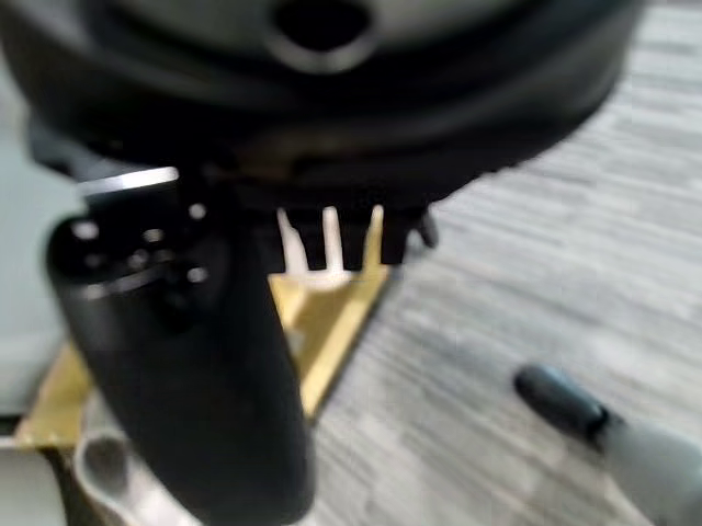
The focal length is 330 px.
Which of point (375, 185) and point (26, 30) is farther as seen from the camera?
point (375, 185)

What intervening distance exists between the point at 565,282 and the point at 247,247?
56.7 centimetres

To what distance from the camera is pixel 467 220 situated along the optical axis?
1.948 ft

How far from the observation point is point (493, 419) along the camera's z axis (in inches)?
19.69

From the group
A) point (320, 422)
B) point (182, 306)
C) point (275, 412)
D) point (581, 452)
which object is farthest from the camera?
point (320, 422)

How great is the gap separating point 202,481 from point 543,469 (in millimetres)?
535

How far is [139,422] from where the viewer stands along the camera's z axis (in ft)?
0.231

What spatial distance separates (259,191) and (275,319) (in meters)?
0.032

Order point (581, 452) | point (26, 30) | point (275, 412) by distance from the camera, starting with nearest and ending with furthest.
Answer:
point (26, 30) < point (275, 412) < point (581, 452)

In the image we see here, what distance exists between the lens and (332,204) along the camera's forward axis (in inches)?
2.89

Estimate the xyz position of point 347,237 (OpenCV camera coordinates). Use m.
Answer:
(-0.001, -0.013, 0.113)

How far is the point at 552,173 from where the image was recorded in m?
0.559

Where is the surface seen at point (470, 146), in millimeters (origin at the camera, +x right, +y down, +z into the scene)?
(20, -21, 55)

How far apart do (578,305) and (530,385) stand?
0.465ft

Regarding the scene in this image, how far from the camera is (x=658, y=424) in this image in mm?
420

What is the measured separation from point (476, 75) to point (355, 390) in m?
0.597

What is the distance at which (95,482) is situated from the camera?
34.7cm

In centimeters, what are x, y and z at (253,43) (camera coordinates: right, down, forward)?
(-1.2, -3.0, 4.2)

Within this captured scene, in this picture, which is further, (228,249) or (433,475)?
(433,475)

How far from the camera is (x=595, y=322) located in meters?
0.483

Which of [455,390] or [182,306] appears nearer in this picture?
[182,306]

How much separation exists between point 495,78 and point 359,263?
0.287 feet

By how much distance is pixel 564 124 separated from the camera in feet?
0.177
